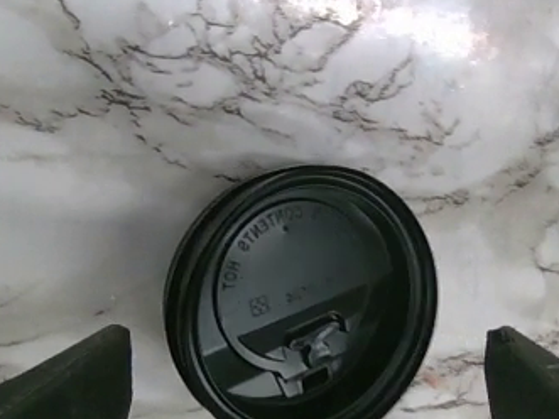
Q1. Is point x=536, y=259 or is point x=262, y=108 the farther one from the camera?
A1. Point x=536, y=259.

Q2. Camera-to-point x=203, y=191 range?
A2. 0.226m.

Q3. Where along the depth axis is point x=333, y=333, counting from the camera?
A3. 0.231m.

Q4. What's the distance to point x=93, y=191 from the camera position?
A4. 0.214m.

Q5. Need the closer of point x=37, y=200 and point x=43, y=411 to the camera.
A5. Point x=43, y=411.

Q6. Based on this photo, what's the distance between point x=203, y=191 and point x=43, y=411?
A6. 0.128m.

